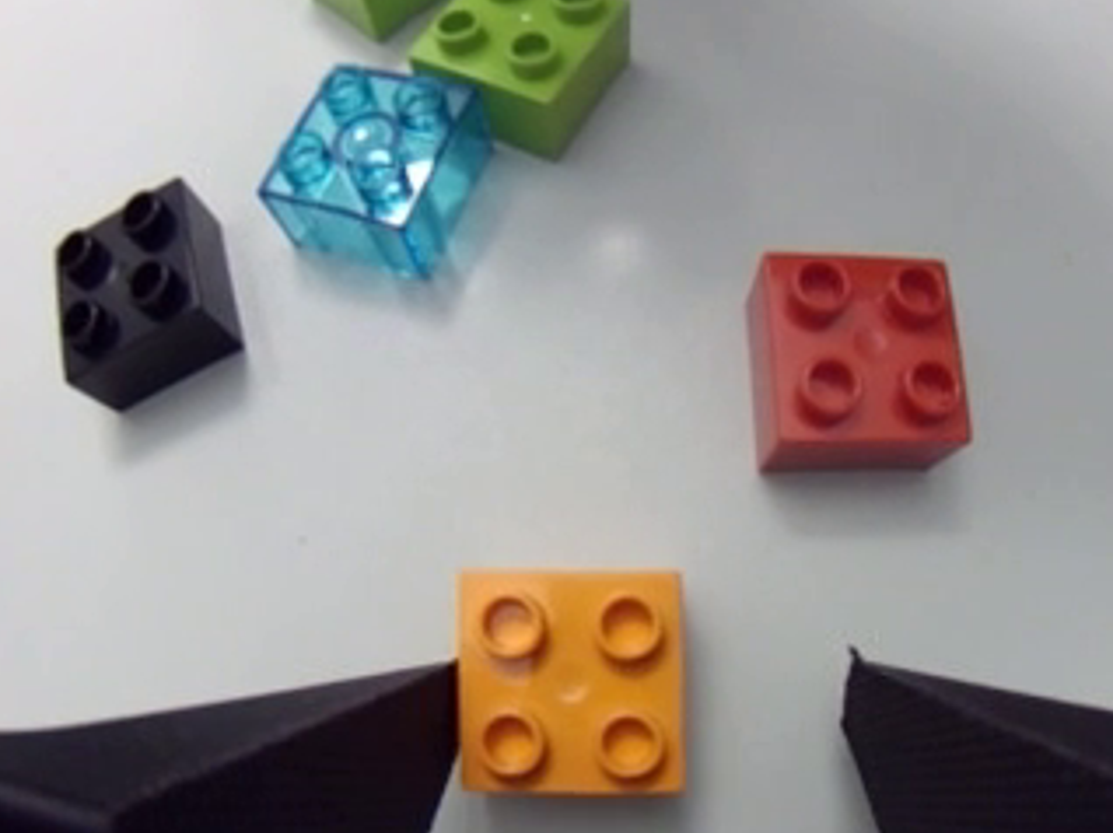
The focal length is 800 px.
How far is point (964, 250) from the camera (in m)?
0.144
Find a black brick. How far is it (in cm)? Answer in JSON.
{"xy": [141, 288], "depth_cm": 11.5}
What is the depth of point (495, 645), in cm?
10.4
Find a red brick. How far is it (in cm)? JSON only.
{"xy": [859, 358], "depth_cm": 11.8}
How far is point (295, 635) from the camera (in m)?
0.124
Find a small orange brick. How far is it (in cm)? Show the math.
Position in the image: (572, 680)
Opposite edges: (570, 568), (570, 796)
Apparent span = 796 - 568 = 228 px
Actual span ≈ 3.2 cm
Depth = focal length · actual span / apparent span = 800 · 3.2 / 228 = 11.2 cm
